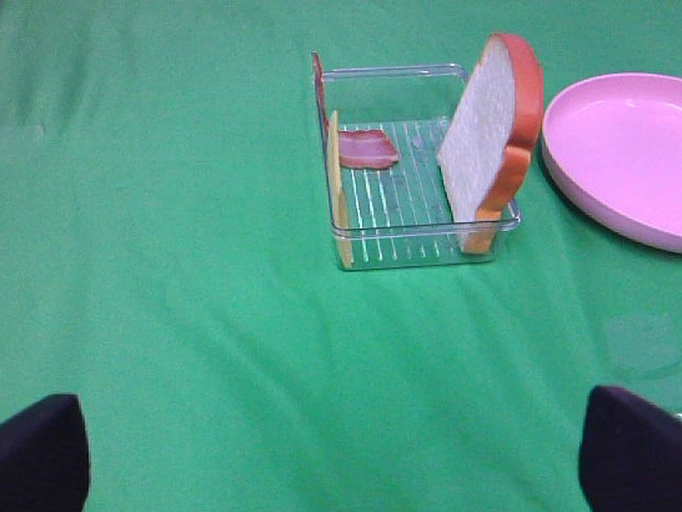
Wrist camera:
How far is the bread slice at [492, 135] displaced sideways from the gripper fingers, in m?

Looks like 0.112 m right.

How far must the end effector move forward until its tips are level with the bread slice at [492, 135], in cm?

31.9 cm from the fingertips.

